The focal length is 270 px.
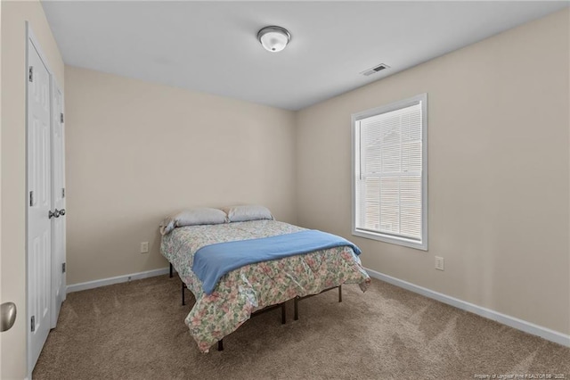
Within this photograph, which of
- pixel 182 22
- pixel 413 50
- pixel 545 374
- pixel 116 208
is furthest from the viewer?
pixel 116 208

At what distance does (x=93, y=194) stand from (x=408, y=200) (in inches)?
138

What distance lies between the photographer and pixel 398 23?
6.88 feet

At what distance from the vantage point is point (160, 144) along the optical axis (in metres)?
3.36

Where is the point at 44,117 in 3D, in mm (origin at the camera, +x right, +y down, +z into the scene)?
(-1740, -524, 1931)

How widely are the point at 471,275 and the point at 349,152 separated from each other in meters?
1.92

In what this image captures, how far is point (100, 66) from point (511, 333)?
14.8ft

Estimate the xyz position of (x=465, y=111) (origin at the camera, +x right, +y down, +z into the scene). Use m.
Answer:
(1.65, -0.71, 2.44)

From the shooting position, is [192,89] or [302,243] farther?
[192,89]

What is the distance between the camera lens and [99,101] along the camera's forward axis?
2.99m

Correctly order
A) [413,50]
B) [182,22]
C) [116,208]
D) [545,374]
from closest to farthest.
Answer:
1. [545,374]
2. [182,22]
3. [413,50]
4. [116,208]

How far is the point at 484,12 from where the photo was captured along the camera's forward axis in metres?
1.96

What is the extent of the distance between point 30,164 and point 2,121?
17.2 inches

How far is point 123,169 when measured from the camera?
3.14m

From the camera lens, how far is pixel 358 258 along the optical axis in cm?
254

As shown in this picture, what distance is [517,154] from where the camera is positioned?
215 centimetres

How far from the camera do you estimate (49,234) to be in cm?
206

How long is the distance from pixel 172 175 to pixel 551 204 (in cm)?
375

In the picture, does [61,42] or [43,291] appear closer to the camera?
[43,291]

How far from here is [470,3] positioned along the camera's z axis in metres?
1.87

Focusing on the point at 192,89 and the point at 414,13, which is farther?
the point at 192,89

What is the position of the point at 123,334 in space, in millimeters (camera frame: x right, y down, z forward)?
(-1264, 1124, 2090)

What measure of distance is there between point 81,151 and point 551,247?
4.38m
